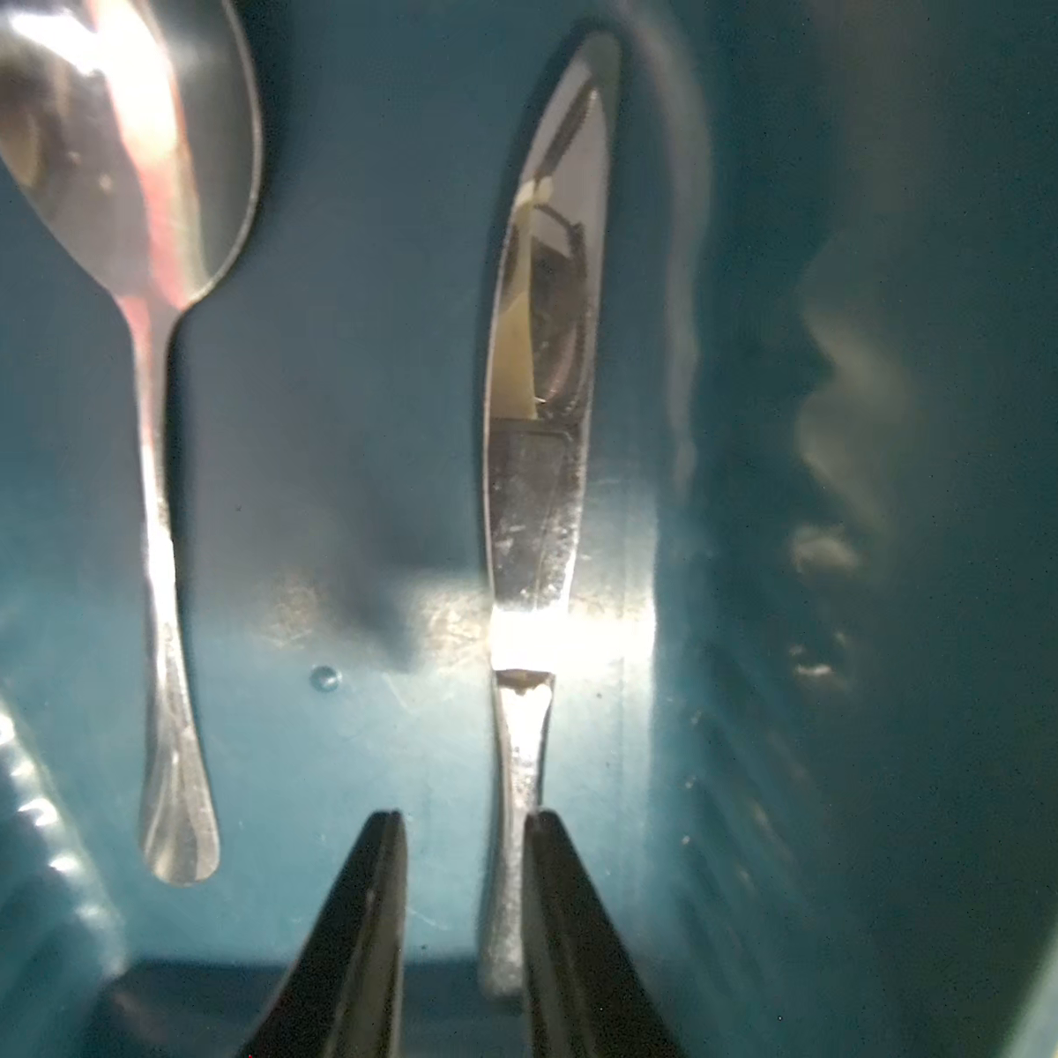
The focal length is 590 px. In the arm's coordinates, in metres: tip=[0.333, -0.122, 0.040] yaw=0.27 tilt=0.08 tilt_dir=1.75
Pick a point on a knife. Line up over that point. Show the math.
Knife: pixel (552, 233)
Going straight down, the gripper lands at: (450, 722)
Gap right in the picture ≈ 0.014 m
Gap up in the picture ≈ 0.085 m
Picture right, in the arm's axes = (cos(yaw), sin(yaw)) = (cos(0.27), sin(0.27)) = (0.964, 0.267)
Picture up, in the arm's axes = (-sin(yaw), cos(yaw)) = (-0.267, 0.964)
Move = gap right · picture right + gap up · picture up = 0.014 · (0.964, 0.267) + 0.085 · (-0.267, 0.964) = (-0.009, 0.086) m
Target = tip + move = (0.333, -0.122) + (-0.009, 0.086) = (0.324, -0.036) m
Length of the move = √((-0.009)² + 0.086²) = 0.086 m
Lined up before the move (within 0.02 m)? 0.086 ≥ 0.02, so no
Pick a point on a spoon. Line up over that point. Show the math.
Spoon: pixel (111, 85)
Going straight down, the gripper lands at: (450, 722)
Gap right in the picture ≈ -0.044 m
Gap up in the picture ≈ 0.101 m
Picture right, in the arm's axes = (cos(yaw), sin(yaw)) = (cos(0.27), sin(0.27)) = (0.964, 0.267)
Picture up, in the arm's axes = (-sin(yaw), cos(yaw)) = (-0.267, 0.964)
Move = gap right · picture right + gap up · picture up = -0.044 · (0.964, 0.267) + 0.101 · (-0.267, 0.964) = (-0.069, 0.086) m
Target = tip + move = (0.333, -0.122) + (-0.069, 0.086) = (0.264, -0.036) m
Length of the move = √((-0.069)² + 0.086²) = 0.110 m
Lined up before the move (within 0.02 m)? 0.110 ≥ 0.02, so no
